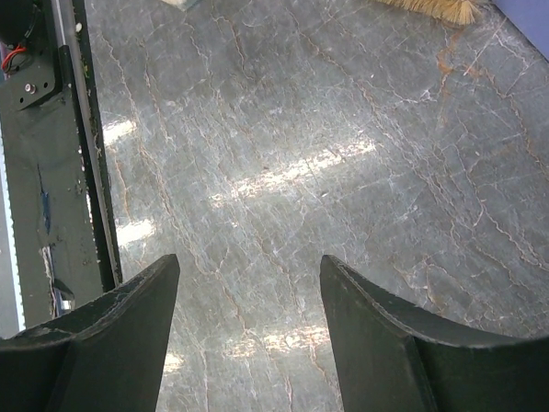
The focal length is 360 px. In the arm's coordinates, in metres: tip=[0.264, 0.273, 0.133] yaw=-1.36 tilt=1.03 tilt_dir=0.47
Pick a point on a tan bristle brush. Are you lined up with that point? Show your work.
Tan bristle brush: pixel (455, 8)
Going straight down, the gripper lands at: (314, 261)
Error right in the picture ≈ 0.096 m
Error up in the picture ≈ 0.150 m
Picture right, in the arm's axes = (cos(yaw), sin(yaw)) = (cos(-1.36), sin(-1.36)) = (0.209, -0.978)
Picture up, in the arm's axes = (-sin(yaw), cos(yaw)) = (0.978, 0.209)
Move = error right * picture right + error up * picture up = 0.096 * (0.209, -0.978) + 0.150 * (0.978, 0.209) = (0.167, -0.063) m
New position = tip + move = (0.264, 0.273) + (0.167, -0.063) = (0.431, 0.210) m
Distance to move = sqrt(0.167^2 + (-0.063)^2) = 0.178 m
Lined up (within 0.02 m)? 0.178 >= 0.02, so no
